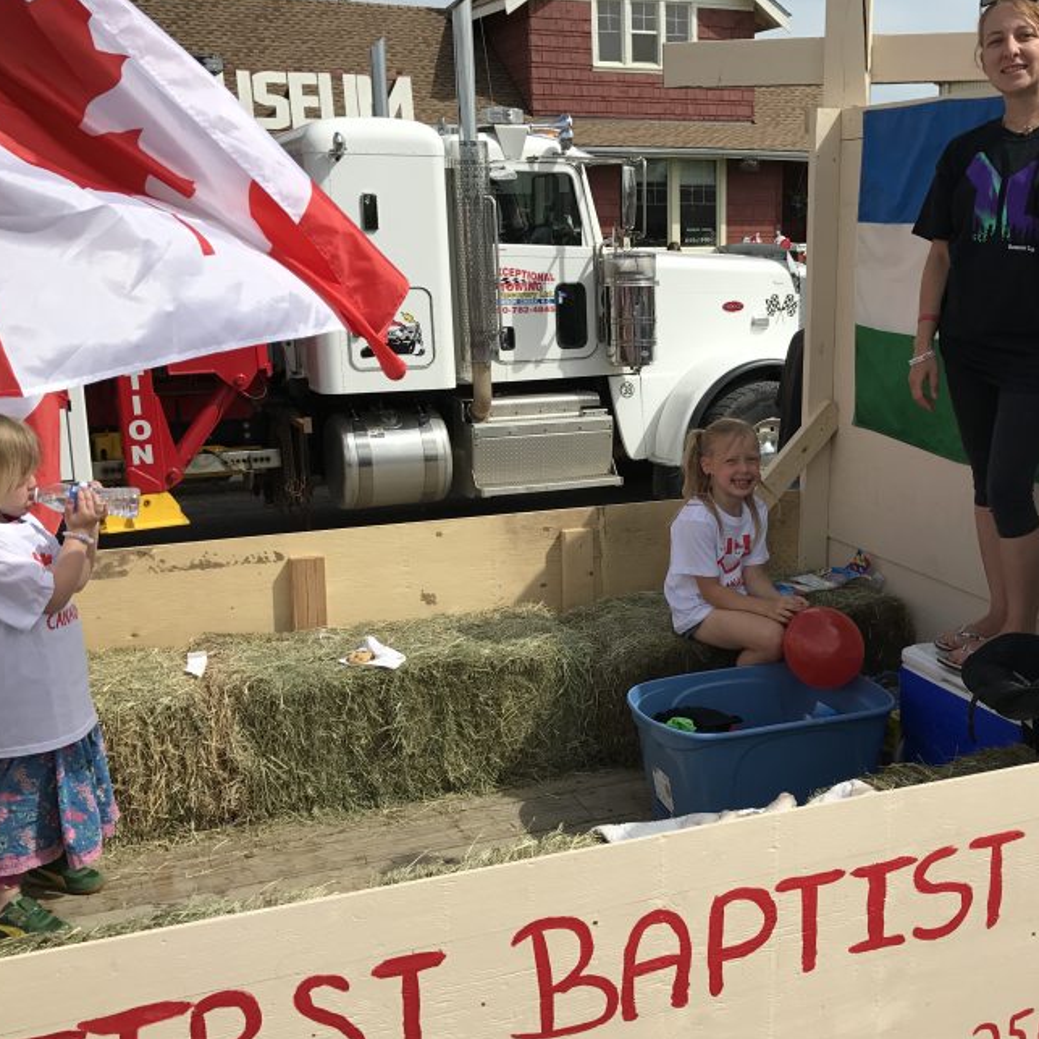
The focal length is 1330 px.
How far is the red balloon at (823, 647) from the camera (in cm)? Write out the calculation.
Edges: (823, 606), (823, 689)
True span ≈ 26.3 cm
Span in the image = 689 - 606 = 83 px
Depth = focal length · true span / span in the image = 1330 · 26.3 / 83 = 421.4 cm
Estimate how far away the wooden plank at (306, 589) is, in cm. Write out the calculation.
Edges: (303, 556), (310, 631)
True span ≈ 27.0 cm
Span in the image = √((310 - 303)² + (631 - 556)²) = 75 px
Depth = focal length · true span / span in the image = 1330 · 27.0 / 75 = 478.8 cm
